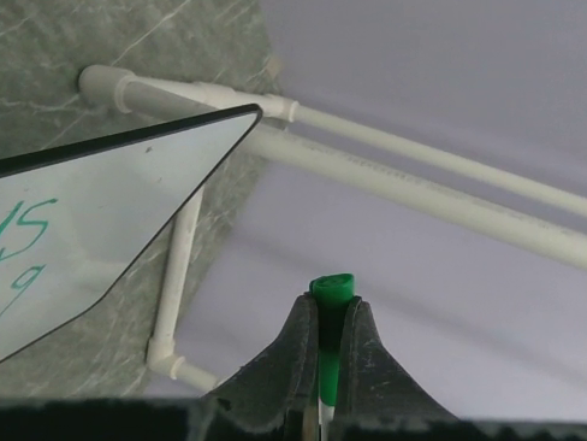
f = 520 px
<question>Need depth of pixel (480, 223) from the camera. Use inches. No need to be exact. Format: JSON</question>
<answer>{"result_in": 15}</answer>
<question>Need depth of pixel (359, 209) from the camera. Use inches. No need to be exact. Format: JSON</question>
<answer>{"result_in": 35}</answer>
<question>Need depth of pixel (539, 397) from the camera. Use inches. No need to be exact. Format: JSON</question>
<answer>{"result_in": 29}</answer>
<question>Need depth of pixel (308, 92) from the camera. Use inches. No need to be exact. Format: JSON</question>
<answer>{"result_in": 33}</answer>
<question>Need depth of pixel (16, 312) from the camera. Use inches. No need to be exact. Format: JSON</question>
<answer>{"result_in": 15}</answer>
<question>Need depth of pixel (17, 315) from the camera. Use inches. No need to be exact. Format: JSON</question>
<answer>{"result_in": 15}</answer>
